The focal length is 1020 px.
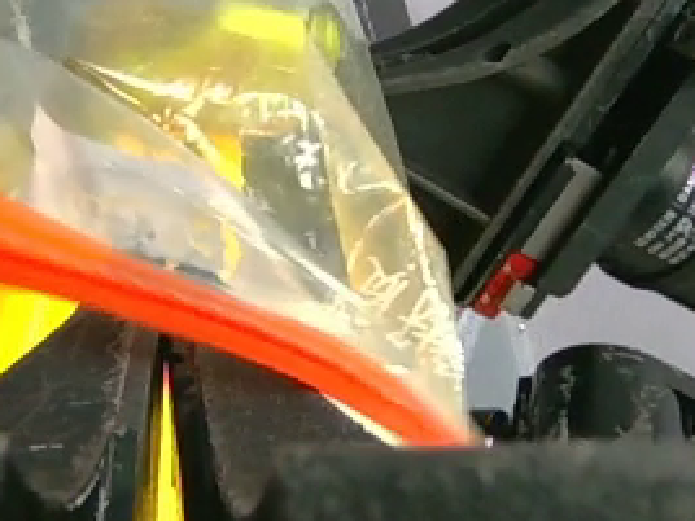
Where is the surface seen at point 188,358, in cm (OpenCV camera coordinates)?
(-1.6, 1.0, 10.1)

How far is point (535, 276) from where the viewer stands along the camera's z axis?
0.913 ft

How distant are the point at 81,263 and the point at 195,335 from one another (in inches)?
0.53

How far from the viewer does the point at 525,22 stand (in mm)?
267

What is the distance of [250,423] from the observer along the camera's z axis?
0.084m

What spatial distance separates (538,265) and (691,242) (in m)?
0.046

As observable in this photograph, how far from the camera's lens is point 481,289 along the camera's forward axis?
277mm

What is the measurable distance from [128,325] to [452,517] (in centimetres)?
7.8

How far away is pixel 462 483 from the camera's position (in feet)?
0.115

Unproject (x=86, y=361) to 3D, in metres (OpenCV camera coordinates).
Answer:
(-0.025, 0.010, 0.097)

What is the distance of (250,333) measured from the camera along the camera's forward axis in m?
0.101

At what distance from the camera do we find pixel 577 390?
426mm

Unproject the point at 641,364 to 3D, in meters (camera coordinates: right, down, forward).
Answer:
(0.113, 0.039, 0.429)

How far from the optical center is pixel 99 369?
9.5 centimetres

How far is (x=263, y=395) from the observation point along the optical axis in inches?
3.60
